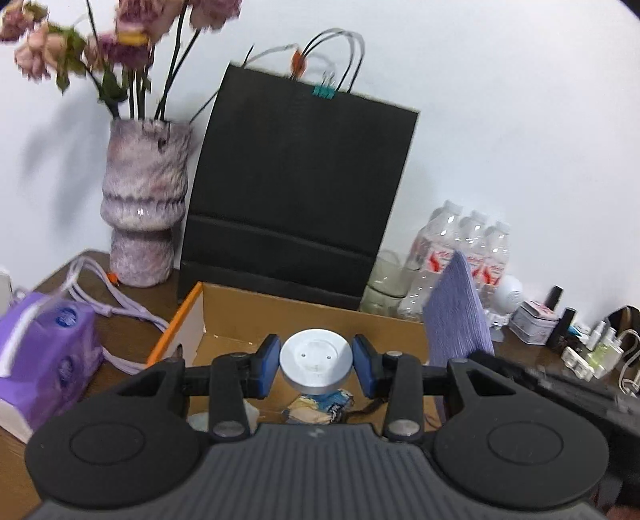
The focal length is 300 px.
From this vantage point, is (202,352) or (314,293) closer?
(202,352)

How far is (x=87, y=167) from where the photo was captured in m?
0.41

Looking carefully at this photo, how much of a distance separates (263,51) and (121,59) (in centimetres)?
24.0

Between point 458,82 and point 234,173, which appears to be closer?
point 234,173

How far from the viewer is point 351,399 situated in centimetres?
28.5

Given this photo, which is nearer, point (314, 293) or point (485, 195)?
point (314, 293)

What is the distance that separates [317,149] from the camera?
1.142 ft

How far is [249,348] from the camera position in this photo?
0.35m

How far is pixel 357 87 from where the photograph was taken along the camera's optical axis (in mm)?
409

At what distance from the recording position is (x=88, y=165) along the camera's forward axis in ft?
1.33

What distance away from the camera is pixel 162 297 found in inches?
15.31

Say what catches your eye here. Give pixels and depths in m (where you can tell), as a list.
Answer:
- purple tissue pack [44,348]
- round silver disc [316,362]: 0.138 m
- open cardboard box [224,316]: 0.341 m
- black paper bag [296,191]: 0.363 m

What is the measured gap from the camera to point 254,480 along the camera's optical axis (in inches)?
1.71

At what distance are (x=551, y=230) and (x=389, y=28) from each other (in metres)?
0.55

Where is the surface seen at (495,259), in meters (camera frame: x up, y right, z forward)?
(0.018, 0.336, 0.492)

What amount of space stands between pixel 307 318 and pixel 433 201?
1.041 ft

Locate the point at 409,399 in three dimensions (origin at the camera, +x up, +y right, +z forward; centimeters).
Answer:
(-3.5, 2.5, 7.3)

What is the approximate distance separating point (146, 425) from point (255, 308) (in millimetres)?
288
